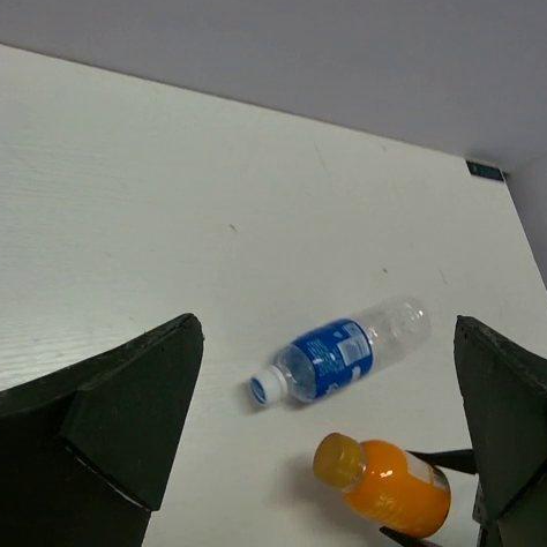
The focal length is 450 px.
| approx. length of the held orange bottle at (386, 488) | 12.5 cm |
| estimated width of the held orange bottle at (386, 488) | 6.1 cm |
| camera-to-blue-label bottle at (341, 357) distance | 41.6 cm |
